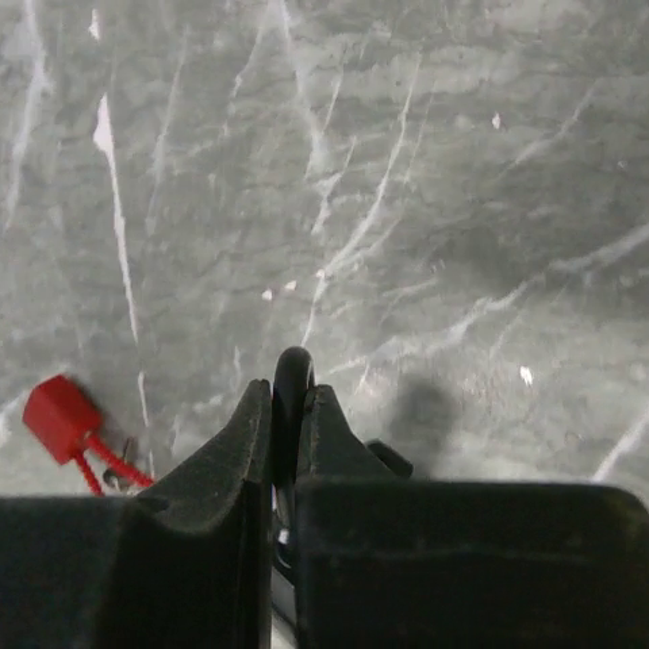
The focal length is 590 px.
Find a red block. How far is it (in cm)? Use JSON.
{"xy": [61, 415], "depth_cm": 26.6}
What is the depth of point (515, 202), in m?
0.17
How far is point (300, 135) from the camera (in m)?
0.19
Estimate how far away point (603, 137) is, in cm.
15.2
